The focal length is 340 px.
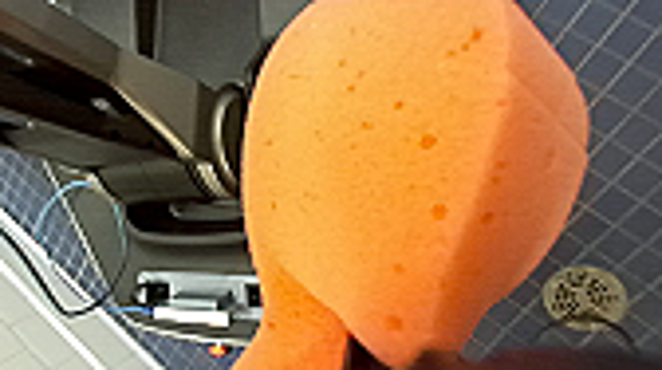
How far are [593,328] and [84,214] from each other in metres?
0.86

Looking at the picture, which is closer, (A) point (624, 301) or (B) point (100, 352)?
(A) point (624, 301)

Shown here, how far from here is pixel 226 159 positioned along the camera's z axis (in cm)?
33.7

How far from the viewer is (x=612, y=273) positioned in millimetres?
587

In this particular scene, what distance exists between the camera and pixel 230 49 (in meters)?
0.47

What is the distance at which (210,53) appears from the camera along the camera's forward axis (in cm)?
48.5

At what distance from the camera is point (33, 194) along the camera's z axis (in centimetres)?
100.6

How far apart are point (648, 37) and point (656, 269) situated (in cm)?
37.5

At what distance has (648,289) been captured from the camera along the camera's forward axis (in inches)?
22.73

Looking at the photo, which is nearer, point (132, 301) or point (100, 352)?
point (132, 301)

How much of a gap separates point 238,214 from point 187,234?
6.8 centimetres

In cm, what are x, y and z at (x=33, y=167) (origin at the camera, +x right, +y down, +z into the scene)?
(-83.3, -6.1, 98.8)

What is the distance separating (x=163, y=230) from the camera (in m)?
0.44

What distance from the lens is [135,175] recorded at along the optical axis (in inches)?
14.02

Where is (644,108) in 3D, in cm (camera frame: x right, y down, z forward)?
(50.9, -12.6, 53.7)

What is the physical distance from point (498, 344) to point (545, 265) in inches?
7.07

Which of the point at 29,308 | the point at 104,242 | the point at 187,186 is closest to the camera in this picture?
the point at 187,186

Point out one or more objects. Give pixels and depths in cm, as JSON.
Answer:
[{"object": "dark blue tiled floor", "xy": [620, 120], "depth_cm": 54.9}]
